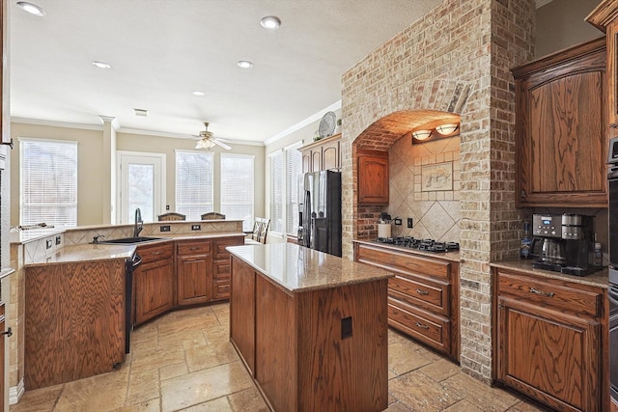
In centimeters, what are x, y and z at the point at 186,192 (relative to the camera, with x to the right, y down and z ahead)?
(-285, -32, 711)

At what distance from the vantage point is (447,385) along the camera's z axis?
7.37 feet

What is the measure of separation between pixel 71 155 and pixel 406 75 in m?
6.52

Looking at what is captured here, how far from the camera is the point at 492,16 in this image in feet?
7.48

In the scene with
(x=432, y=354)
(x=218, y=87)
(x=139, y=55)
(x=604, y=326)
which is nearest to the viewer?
(x=604, y=326)

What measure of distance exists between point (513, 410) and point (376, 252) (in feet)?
5.62

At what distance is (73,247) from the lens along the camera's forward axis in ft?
9.95

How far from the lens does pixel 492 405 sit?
79.6 inches

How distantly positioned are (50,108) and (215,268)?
4.19m

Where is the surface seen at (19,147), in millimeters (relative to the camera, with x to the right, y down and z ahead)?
(-5432, -1106, 5727)

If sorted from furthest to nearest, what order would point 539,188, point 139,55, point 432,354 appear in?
point 139,55 > point 432,354 > point 539,188

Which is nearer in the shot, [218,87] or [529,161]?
[529,161]

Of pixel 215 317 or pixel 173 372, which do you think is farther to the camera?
pixel 215 317

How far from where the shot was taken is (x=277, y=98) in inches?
184

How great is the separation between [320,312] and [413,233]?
2308 millimetres

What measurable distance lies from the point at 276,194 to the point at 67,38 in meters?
4.67

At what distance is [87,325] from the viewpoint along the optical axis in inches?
93.9

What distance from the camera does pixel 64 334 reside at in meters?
2.31

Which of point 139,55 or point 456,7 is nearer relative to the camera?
point 456,7

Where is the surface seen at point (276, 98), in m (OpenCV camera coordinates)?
(-0.50, -1.64, 4.67)

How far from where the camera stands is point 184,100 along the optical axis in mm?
4770

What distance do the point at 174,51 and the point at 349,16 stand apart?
6.10ft

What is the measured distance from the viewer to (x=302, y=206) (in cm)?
443
